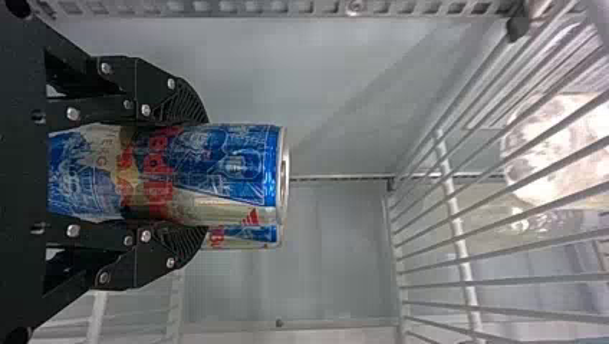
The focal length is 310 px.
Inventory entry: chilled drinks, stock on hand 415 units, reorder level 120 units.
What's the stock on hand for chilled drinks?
415 units
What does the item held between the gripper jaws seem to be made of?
It looks like thin metal, probably aluminum.
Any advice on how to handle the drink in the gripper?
Grip it firmly enough not to slip but lightly enough not to dent its thin wall, and keep it clear of the wire rack.
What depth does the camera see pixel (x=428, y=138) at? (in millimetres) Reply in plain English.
Along the camera's viewing axis, pixel (x=428, y=138) is 303 millimeters out.
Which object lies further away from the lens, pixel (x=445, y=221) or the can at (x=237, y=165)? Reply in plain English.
Of pixel (x=445, y=221) and the can at (x=237, y=165), the one farther from the camera is pixel (x=445, y=221).
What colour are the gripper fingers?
The gripper fingers are black.
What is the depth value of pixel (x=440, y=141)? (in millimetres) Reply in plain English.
The camera sees pixel (x=440, y=141) at a depth of 275 millimeters.
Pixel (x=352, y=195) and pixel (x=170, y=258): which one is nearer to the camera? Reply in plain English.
Of pixel (x=352, y=195) and pixel (x=170, y=258), nearest the camera position is pixel (x=170, y=258).
